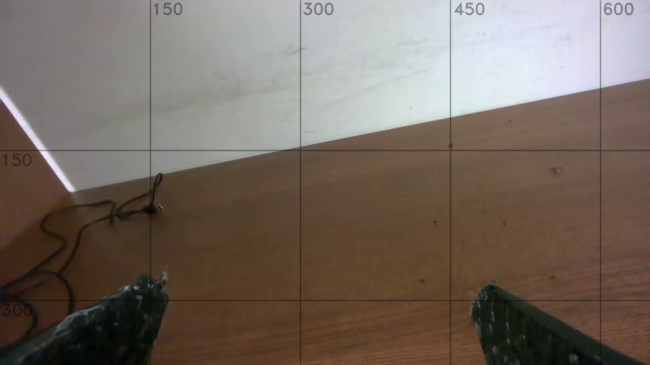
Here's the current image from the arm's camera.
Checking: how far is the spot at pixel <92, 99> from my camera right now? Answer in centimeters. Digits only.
59.0
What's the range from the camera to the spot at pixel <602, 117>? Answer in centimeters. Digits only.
49.8
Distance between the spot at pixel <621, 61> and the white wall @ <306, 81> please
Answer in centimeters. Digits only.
54.7
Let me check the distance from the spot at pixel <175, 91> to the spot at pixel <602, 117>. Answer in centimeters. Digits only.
69.9
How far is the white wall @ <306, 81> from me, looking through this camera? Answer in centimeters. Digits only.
57.9
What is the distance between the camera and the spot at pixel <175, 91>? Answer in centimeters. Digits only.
58.5
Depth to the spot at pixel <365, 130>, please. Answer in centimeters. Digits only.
62.5
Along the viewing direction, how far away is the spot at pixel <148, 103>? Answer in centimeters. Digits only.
59.4
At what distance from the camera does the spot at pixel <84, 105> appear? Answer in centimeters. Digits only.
59.5
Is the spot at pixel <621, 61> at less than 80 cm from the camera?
yes
